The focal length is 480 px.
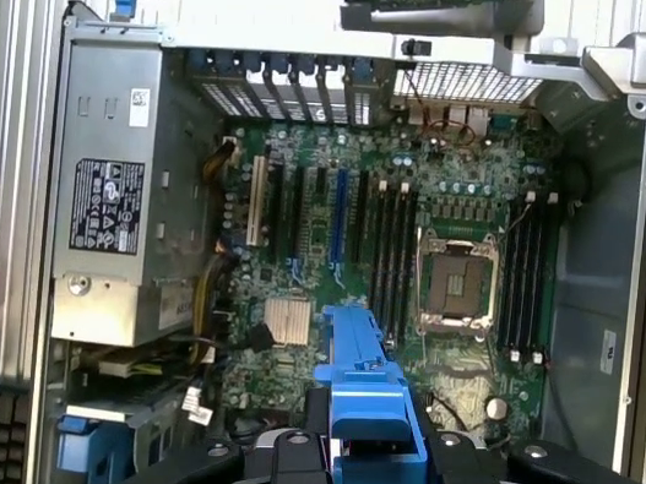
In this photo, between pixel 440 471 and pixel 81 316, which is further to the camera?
pixel 81 316

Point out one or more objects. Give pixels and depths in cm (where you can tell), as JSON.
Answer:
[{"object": "blue carrier", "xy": [358, 382]}, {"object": "motherboard", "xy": [397, 248], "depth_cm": 46.3}]

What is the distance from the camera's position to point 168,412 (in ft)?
1.292

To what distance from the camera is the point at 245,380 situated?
1.558 ft

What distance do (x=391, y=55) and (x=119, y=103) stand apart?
19.0cm

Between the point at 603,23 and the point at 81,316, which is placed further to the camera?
the point at 603,23

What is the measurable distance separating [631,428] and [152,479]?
0.317m

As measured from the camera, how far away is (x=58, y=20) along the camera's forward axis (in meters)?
0.531

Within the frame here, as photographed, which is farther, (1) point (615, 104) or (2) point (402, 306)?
(2) point (402, 306)

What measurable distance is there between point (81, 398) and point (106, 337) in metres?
0.072

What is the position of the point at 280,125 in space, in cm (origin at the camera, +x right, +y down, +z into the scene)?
(-4.2, -11.5, 48.2)

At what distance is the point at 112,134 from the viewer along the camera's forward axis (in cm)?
34.0

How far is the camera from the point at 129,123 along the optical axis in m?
0.339

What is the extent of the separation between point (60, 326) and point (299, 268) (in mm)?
214

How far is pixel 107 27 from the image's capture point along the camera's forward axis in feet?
1.121

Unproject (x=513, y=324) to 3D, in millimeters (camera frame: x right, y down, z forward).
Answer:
(179, 78, 449)

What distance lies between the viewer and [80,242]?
1.112 ft

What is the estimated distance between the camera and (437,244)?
0.459m
